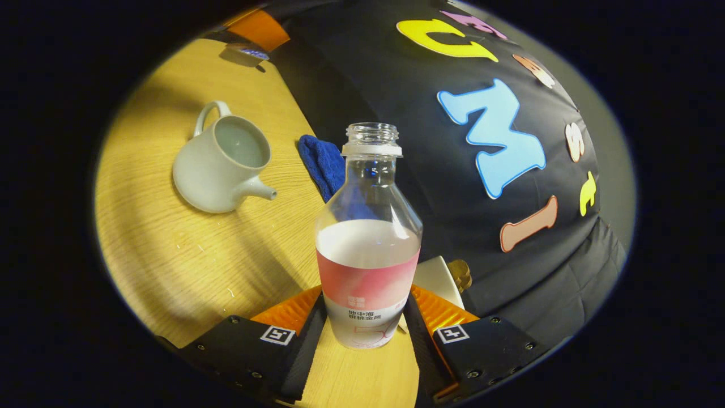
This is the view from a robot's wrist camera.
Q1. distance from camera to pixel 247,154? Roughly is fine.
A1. ~108mm

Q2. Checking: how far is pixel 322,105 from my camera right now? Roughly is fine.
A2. ~373mm

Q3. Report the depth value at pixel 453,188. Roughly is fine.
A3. ~397mm

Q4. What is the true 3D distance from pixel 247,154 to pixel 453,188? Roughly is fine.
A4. ~419mm

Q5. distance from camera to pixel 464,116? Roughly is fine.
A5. ~329mm

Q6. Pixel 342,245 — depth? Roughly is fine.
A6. ~73mm

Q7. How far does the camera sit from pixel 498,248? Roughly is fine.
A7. ~443mm

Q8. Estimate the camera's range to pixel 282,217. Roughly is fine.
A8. ~182mm

